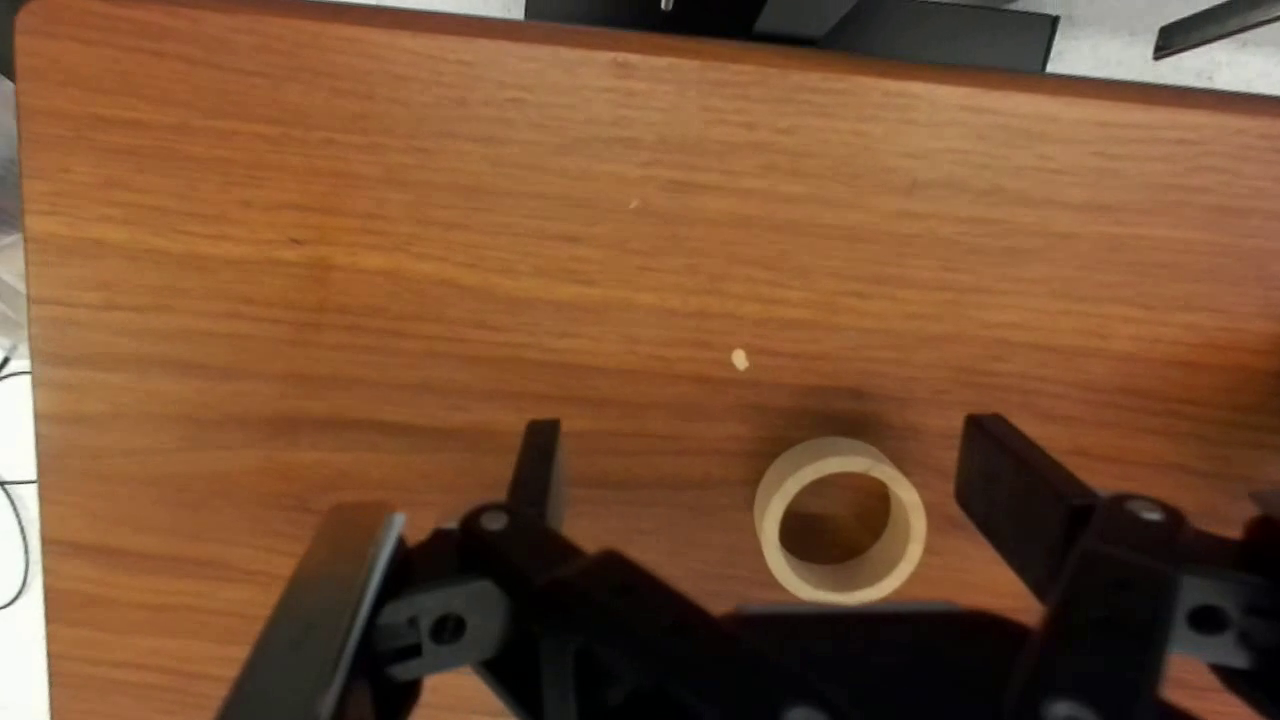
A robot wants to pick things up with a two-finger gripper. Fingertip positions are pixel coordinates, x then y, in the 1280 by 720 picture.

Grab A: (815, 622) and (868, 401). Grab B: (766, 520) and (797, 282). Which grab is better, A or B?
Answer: A

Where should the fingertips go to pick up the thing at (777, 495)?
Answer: [[724, 563], [940, 454]]

